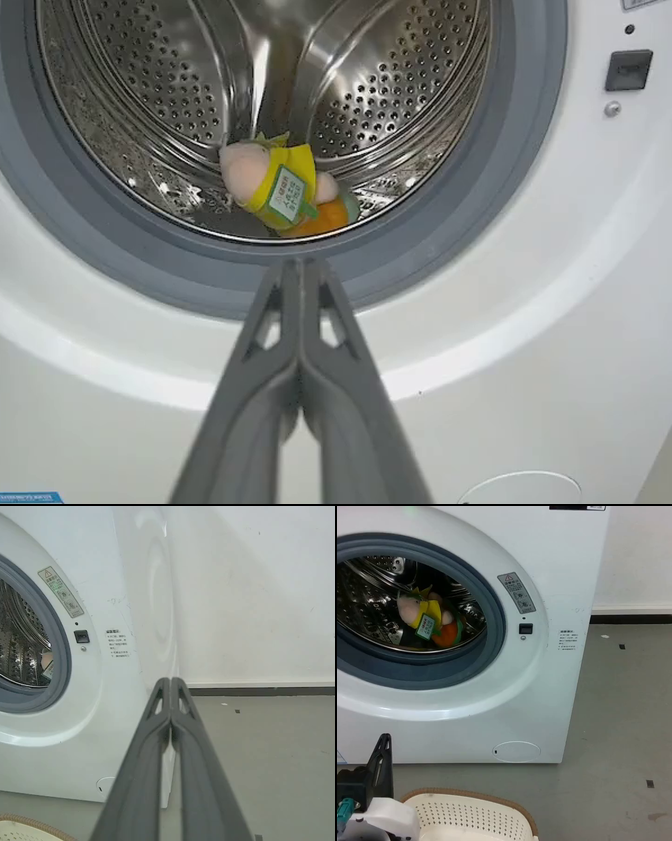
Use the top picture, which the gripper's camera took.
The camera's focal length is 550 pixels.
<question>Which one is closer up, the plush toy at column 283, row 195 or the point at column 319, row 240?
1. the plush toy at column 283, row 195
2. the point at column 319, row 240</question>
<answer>2.</answer>
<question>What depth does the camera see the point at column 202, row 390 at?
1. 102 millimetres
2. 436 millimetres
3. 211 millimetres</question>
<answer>2.</answer>
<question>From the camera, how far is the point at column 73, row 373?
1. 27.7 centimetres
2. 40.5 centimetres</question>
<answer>2.</answer>
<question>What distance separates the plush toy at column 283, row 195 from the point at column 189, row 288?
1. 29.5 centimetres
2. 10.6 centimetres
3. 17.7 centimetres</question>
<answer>3.</answer>
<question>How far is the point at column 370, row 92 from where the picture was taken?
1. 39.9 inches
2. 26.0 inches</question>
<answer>2.</answer>
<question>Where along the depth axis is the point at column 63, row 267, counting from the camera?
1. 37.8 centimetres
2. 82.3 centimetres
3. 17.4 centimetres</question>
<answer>1.</answer>
